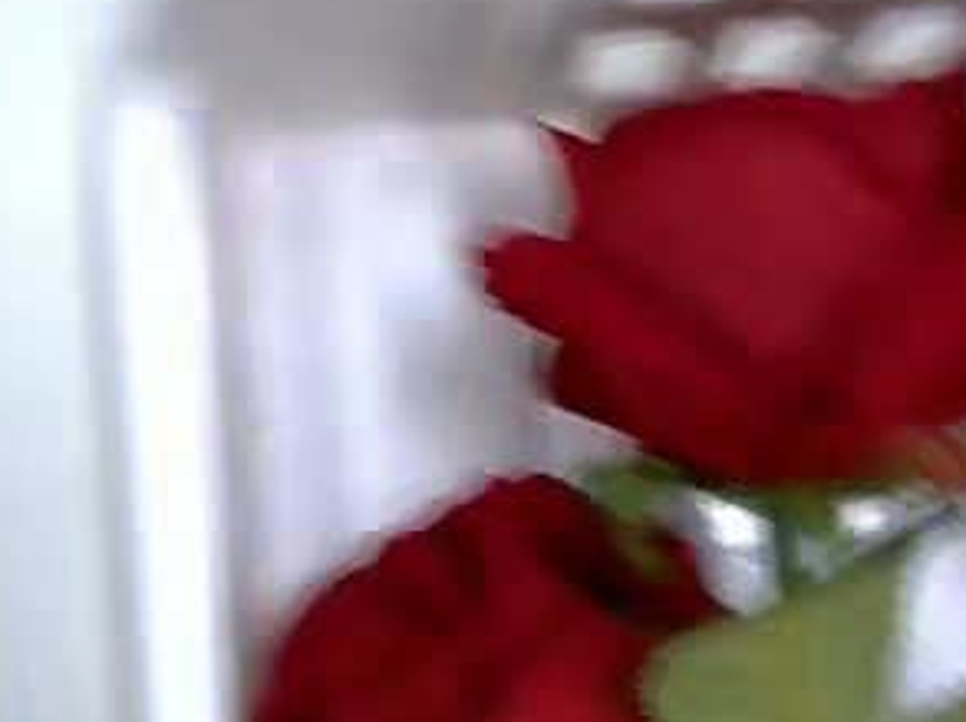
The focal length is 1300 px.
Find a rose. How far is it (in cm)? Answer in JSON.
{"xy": [726, 288], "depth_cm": 18.8}
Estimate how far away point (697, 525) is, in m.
0.237
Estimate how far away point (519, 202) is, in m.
0.251
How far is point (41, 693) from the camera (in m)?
0.242
